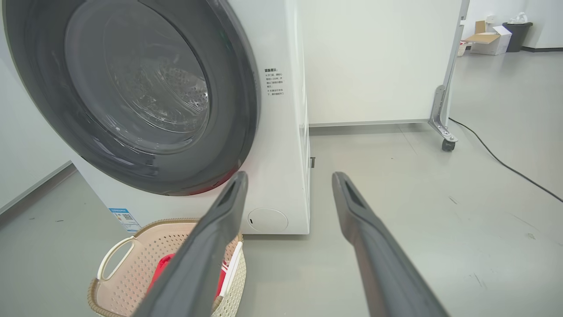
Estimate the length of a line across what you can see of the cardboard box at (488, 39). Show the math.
Real size ≈ 35.2 cm
Edge pixels: (472, 35), (507, 45)
Apparent size = √((507 - 472)² + (45 - 35)²) = 36 px
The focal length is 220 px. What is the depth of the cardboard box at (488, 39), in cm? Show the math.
Distance = focal length · real size / apparent size = 220 · 35.2 / 36 = 215.1 cm
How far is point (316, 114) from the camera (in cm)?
103.6
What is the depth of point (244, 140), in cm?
38.0
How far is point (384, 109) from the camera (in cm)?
97.7
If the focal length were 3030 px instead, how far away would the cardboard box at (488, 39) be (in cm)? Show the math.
Distance = focal length · real size / apparent size = 3030 · 35.2 / 36 = 2962.7 cm
